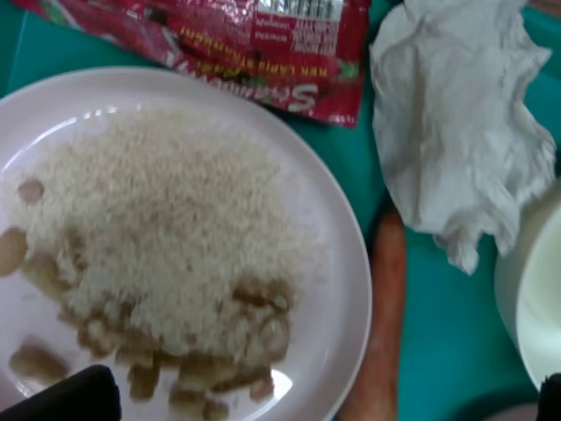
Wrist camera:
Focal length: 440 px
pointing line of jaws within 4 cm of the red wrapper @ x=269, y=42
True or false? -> False.
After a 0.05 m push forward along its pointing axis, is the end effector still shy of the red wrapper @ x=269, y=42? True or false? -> True.
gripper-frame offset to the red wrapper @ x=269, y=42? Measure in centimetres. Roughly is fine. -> Left: 2 cm; up: 6 cm; forward: 12 cm.
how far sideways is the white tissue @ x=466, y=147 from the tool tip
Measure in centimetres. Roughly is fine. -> Right: 5 cm.
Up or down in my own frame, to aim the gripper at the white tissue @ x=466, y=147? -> Up.
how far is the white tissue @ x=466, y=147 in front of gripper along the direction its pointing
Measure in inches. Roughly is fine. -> 3 in.
